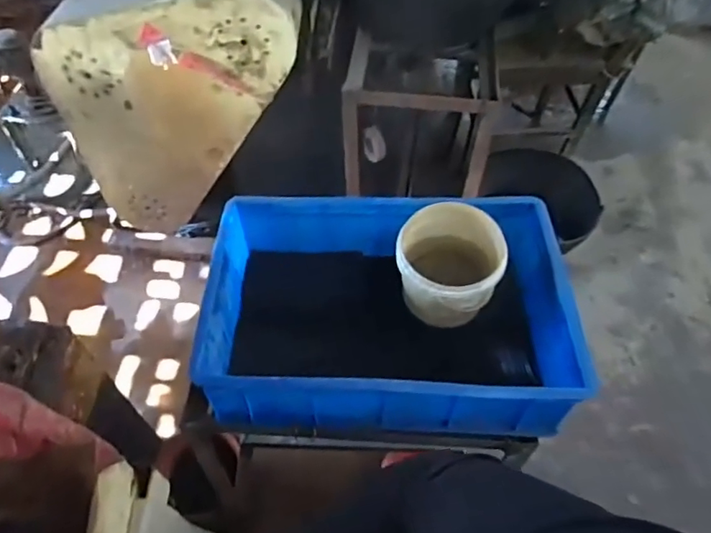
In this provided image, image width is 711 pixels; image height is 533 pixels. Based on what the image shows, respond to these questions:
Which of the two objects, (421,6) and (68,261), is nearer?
(421,6)

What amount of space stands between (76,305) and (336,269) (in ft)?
3.758

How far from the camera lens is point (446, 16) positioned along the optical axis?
4.727 ft

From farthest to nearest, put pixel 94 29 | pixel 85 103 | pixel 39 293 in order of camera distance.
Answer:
pixel 39 293 → pixel 85 103 → pixel 94 29

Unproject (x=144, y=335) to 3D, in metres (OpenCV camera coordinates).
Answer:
(-0.646, 0.211, 1.590)

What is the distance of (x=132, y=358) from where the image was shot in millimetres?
1534

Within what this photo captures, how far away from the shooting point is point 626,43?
1.550m

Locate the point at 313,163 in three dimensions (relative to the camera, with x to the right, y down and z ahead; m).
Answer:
(-0.115, -0.280, 1.437)

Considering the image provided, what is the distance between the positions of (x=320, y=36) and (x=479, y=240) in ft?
2.321

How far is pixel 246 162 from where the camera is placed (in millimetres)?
1404

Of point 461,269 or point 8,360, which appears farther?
point 461,269

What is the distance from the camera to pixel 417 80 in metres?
2.288

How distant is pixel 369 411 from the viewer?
0.755m

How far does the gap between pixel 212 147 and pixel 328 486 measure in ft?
2.778

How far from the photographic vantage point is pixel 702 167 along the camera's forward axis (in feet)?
7.151

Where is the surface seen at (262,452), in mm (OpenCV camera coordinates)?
(-210, 418, 1179)

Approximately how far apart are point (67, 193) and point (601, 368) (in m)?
1.920

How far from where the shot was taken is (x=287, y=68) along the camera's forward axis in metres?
1.115

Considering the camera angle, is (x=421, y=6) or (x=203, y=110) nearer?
(x=203, y=110)

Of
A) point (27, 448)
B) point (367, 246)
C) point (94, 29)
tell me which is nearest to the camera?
point (27, 448)

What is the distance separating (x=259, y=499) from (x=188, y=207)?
804 mm

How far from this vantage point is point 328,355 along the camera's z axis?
3.058ft

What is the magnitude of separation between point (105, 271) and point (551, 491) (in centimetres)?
168.2
